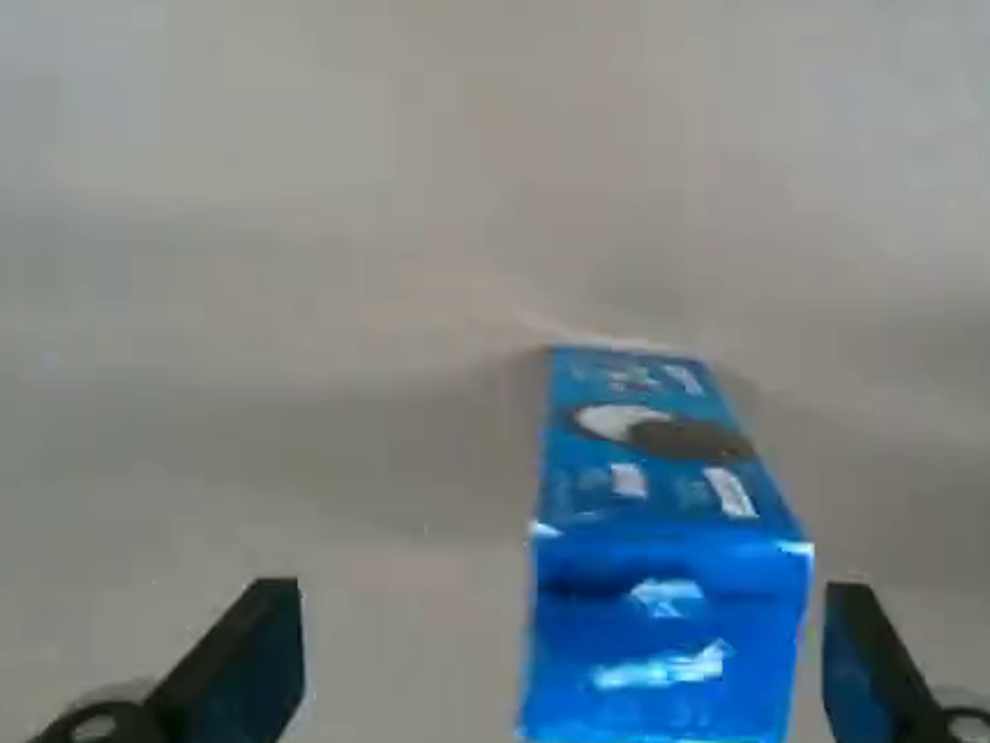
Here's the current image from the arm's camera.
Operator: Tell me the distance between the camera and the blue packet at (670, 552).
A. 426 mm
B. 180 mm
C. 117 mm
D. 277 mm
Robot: B.
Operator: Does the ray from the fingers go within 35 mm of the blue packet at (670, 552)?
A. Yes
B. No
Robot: A.
